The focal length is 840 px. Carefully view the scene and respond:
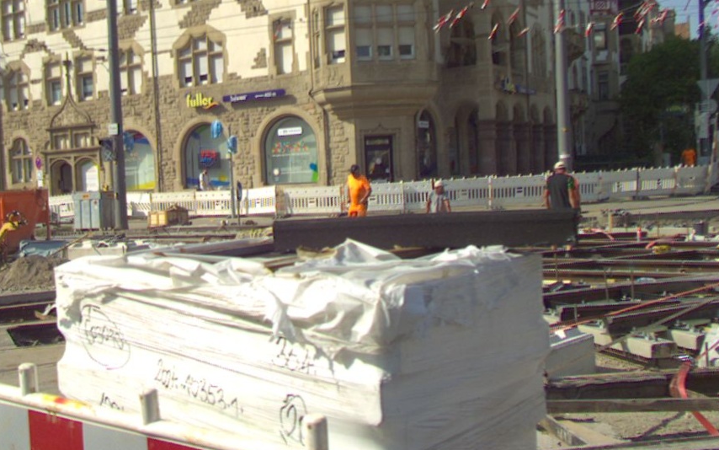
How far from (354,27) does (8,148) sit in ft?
67.7

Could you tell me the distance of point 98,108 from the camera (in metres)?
38.4

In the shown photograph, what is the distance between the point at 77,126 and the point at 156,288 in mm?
28642

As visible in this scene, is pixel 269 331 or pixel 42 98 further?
pixel 42 98

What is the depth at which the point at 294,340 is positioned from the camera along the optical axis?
11.0m

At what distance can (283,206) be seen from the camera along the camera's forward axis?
34.5m

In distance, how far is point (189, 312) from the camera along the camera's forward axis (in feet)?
39.2

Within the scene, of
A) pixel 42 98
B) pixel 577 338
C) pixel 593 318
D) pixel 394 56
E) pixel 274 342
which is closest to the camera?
pixel 577 338

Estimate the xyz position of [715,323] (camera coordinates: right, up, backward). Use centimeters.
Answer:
(356, -97, -974)

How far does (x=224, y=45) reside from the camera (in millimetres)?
35086

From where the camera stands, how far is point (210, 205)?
3287 cm

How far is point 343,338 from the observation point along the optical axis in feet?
34.0

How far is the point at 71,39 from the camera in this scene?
38833mm

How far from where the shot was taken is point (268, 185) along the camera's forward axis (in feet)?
116

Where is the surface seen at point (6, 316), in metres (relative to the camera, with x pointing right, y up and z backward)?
(-5.11, -1.33, -11.58)

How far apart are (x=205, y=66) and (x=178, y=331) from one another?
27513 millimetres

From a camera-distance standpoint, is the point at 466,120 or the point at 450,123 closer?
the point at 450,123

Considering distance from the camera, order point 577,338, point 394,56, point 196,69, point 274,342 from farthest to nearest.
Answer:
point 196,69 > point 394,56 > point 274,342 > point 577,338

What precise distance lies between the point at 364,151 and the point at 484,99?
6.03 meters

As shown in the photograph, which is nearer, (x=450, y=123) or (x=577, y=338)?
(x=577, y=338)

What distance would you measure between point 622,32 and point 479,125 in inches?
1835

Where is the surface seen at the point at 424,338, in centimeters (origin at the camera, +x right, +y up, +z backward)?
(70, -126, -1007)

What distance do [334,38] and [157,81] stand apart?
9.29 m
